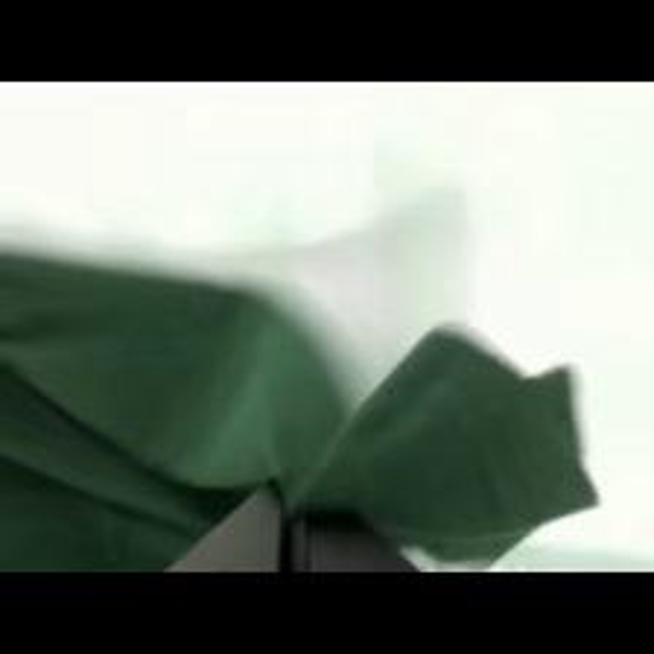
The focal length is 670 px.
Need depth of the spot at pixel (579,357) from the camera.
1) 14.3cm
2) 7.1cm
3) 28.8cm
3) 28.8cm
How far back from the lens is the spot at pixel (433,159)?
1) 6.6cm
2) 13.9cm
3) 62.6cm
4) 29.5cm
4) 29.5cm
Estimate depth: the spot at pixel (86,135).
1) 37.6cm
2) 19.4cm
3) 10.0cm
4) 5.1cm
1) 37.6cm
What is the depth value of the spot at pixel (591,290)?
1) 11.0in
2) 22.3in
1) 11.0in
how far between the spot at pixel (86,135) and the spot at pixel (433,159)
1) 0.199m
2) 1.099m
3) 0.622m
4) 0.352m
1) 0.199m
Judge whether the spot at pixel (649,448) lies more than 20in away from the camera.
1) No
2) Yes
1) No
